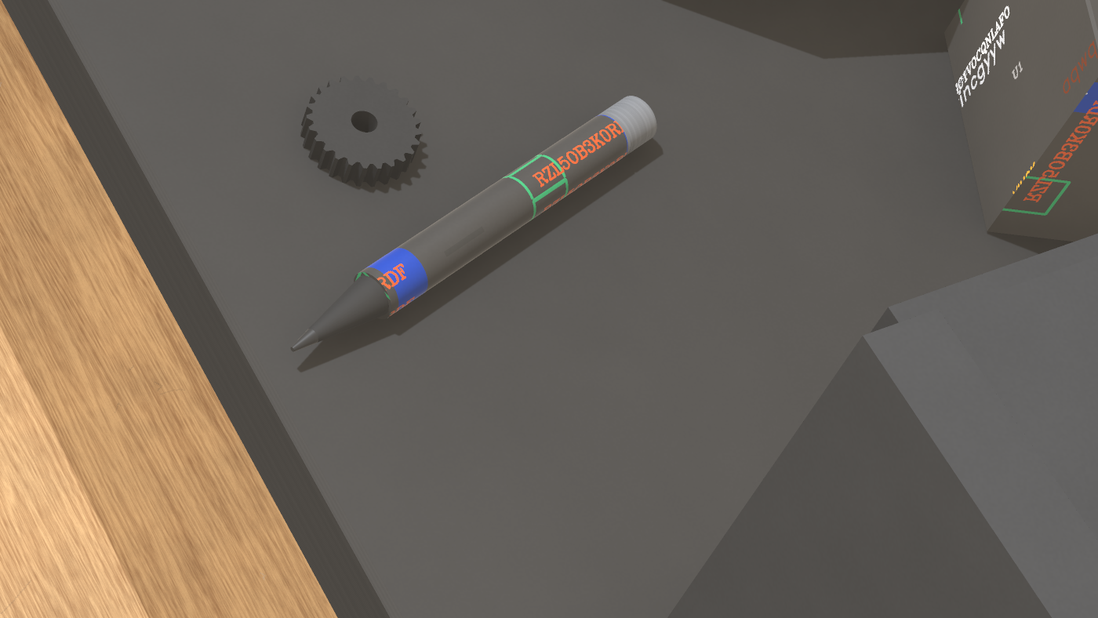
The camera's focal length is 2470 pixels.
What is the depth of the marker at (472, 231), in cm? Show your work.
Actual size ≈ 1.3 cm
Edge pixels: (457, 208), (485, 250)
Apparent size = √((485 - 457)² + (250 - 208)²) = 50 px
Distance = focal length × actual size / apparent size = 2470 × 1.3 / 50 = 64.2 cm
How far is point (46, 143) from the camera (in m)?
1.46
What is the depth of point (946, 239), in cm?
67.9
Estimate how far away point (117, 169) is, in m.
0.63
